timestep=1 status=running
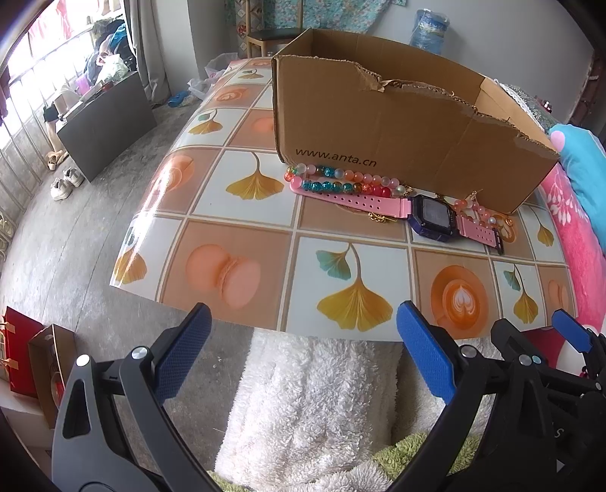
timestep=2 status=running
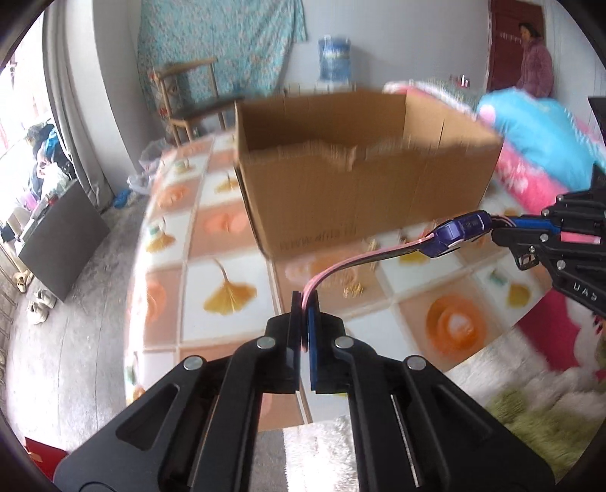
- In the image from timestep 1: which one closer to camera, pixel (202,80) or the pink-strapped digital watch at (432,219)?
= pink-strapped digital watch at (432,219)
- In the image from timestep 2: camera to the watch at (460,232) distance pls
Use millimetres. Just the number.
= 120
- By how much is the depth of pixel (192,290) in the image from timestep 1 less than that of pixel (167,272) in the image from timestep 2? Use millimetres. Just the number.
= 73
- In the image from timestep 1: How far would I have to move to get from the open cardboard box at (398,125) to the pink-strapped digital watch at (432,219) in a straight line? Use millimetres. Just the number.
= 86
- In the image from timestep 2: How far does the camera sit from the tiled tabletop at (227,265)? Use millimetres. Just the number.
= 236
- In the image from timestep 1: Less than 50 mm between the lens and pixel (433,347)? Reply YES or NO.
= NO.
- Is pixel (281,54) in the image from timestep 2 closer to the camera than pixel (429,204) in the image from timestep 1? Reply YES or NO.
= NO.
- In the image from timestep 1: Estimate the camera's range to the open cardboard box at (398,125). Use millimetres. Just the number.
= 163
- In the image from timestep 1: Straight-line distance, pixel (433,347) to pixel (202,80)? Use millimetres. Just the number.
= 1653
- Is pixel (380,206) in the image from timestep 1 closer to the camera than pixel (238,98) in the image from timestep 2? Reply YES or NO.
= YES.
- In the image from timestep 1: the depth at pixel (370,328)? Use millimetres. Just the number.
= 151
